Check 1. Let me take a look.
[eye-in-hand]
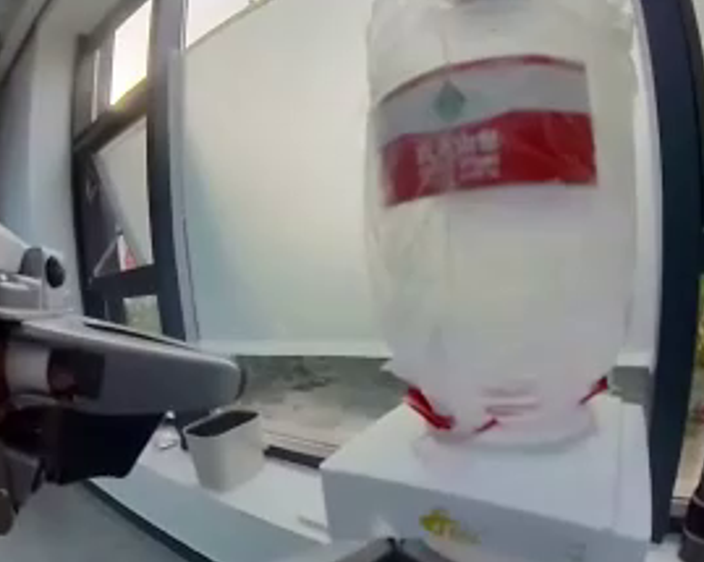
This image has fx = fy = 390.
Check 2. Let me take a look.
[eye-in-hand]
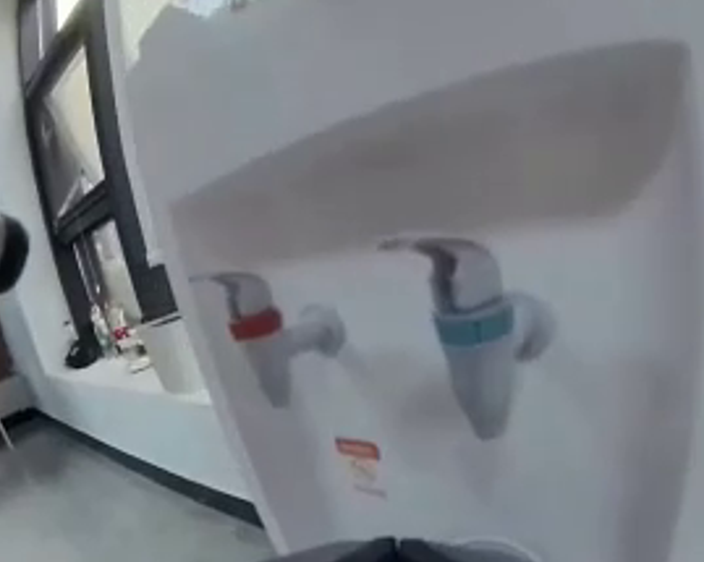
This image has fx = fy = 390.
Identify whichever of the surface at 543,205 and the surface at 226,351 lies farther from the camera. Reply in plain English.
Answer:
The farther one is the surface at 226,351.
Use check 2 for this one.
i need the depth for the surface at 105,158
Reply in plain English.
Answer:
It's roughly 137.8 cm from the lens.
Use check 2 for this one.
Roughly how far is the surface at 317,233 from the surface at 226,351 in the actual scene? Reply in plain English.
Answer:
Looks like 11.4 cm.
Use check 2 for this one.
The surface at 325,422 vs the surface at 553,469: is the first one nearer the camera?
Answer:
No.
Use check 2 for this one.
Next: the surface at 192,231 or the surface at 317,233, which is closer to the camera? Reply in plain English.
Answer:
That's the surface at 317,233.
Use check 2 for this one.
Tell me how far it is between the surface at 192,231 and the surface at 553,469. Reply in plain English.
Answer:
Roughly 22.3 cm.
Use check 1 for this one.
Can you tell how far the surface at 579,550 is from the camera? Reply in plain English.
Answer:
The depth is 20.8 cm.
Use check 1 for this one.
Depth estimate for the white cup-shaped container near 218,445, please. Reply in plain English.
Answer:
About 109.9 cm from the camera.
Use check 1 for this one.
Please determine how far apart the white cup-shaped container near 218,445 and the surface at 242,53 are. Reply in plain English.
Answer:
Around 133.3 cm, point to point.
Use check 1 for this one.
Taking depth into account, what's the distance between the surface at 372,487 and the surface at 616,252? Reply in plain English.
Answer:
28.5 cm
